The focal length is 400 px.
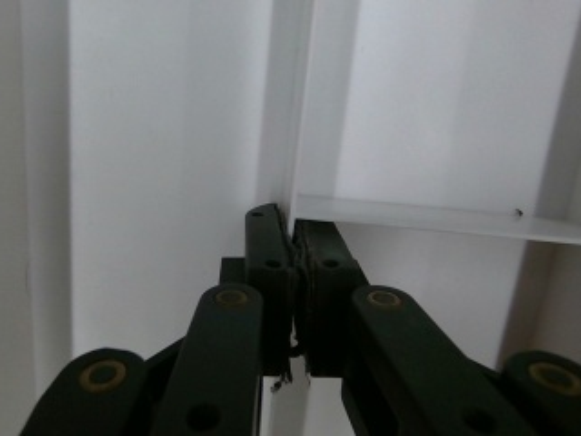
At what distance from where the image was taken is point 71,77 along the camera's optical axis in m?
0.140

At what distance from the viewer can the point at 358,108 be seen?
5.56 inches

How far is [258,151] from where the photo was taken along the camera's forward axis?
149 mm

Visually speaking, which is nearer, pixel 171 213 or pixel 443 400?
pixel 443 400

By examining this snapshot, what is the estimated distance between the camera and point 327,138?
0.144 meters

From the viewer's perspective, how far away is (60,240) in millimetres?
156

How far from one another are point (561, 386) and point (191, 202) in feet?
0.423

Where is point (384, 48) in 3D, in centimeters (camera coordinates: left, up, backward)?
(-3.1, 5.7, -13.5)

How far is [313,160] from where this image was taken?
14.7cm

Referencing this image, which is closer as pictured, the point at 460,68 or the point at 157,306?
the point at 460,68

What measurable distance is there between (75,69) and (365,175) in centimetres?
11.5

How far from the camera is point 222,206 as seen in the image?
15.7 cm

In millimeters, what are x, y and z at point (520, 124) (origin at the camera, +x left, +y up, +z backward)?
(-80, 33, -146)

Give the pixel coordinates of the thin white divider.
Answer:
[451,218]

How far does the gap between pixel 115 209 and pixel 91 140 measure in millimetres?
29

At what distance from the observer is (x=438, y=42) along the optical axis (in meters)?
0.135

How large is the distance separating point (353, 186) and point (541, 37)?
0.077 meters
